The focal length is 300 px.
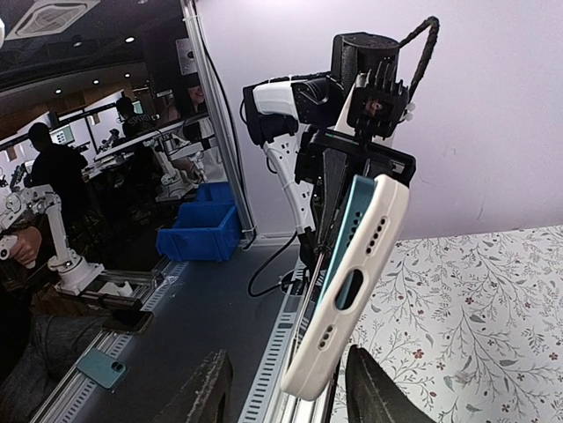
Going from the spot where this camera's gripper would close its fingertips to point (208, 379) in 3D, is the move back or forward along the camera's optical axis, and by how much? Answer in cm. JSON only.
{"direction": "back", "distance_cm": 2.0}

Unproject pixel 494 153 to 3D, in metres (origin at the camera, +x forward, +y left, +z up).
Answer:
(0.621, -0.537, 0.141)

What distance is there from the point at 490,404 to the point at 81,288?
1046mm

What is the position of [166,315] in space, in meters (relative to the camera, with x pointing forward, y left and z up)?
(0.653, 0.278, -0.252)

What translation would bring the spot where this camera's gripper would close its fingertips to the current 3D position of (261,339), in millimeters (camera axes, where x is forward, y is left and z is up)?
(445, 42, -196)

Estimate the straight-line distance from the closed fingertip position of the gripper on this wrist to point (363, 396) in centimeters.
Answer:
3.0

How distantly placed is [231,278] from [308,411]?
16.30 inches

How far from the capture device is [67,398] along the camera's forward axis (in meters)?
0.435

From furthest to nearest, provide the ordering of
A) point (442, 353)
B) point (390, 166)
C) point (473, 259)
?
point (473, 259)
point (442, 353)
point (390, 166)

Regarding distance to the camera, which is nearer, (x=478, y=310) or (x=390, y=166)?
(x=390, y=166)

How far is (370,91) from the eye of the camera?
0.560ft

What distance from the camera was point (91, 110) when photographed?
10.466 feet

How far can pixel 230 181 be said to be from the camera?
816 mm

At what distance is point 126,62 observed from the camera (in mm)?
3879

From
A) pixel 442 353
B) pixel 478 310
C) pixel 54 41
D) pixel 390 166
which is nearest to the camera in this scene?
pixel 390 166

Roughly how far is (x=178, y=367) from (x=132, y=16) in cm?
452.5

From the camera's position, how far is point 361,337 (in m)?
0.492

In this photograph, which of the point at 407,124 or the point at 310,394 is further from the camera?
the point at 407,124

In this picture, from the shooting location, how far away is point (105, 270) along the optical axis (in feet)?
2.847

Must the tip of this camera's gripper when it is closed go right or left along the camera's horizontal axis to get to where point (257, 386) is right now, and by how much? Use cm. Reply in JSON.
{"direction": "left", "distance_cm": 4.4}

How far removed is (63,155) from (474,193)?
315.4cm

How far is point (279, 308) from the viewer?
60.6cm

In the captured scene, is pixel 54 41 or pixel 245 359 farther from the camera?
pixel 54 41

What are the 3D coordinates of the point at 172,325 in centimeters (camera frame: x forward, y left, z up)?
(61.4, 24.9, -26.2)

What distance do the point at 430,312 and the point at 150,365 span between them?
56.1cm

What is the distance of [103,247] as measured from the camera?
8.711 feet

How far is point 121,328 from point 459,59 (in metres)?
1.016
